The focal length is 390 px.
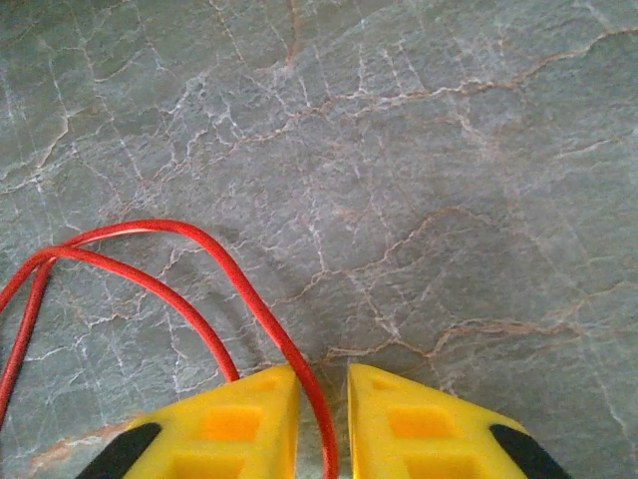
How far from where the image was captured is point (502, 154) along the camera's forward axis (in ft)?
0.278

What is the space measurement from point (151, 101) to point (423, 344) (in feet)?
0.328

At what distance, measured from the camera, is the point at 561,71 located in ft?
0.268

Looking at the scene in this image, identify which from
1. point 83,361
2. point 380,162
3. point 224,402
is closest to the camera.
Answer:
point 224,402

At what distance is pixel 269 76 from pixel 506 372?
0.299 feet

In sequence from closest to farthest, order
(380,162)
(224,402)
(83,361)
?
(224,402) → (380,162) → (83,361)

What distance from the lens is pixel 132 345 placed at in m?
0.114

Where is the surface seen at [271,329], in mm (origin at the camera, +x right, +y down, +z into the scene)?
(-13, 23, 98)

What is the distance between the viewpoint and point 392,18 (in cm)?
9.2

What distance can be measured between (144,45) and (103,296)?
7.6cm

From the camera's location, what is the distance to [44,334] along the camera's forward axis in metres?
0.124

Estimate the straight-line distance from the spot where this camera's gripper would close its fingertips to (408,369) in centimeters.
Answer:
2.0

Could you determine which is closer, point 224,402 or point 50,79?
point 224,402

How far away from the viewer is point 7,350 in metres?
0.129

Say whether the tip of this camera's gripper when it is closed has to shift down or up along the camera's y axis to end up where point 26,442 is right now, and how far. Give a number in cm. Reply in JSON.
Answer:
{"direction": "down", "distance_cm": 3.2}

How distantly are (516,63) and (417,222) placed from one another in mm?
40

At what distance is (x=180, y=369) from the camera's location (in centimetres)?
10.9

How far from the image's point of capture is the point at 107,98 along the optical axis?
0.118m

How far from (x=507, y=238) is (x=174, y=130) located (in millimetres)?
91

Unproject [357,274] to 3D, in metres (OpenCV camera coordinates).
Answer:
(0.008, 0.009, 0.094)

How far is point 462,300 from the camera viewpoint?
0.285 ft

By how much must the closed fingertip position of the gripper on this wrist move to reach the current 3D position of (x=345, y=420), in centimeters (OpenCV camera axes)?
(0.5, 1.0, 0.1)

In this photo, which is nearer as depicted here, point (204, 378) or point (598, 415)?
point (598, 415)

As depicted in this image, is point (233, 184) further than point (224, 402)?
Yes

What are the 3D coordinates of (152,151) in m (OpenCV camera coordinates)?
(-0.050, -0.025, 0.112)

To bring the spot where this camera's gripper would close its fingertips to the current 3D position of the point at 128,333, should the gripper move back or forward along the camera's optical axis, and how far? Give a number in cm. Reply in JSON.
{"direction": "forward", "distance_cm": 2.1}
